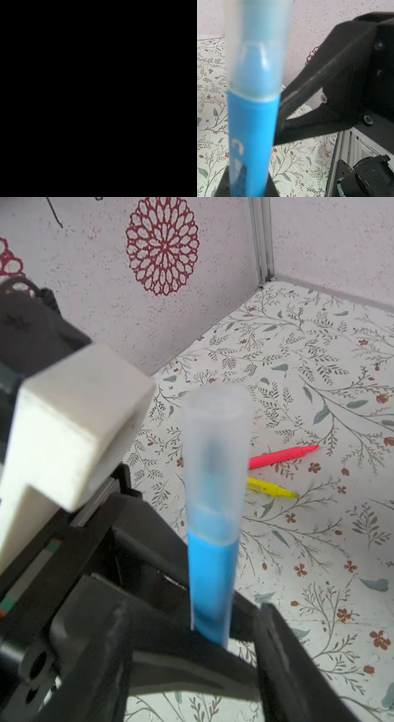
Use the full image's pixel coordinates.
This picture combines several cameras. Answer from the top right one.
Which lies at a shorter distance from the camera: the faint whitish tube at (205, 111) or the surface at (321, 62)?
the surface at (321, 62)
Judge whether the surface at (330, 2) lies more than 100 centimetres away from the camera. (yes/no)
no
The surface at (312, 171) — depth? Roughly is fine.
46 centimetres
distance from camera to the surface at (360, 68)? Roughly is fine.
10 centimetres
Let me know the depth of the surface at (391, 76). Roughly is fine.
10 centimetres
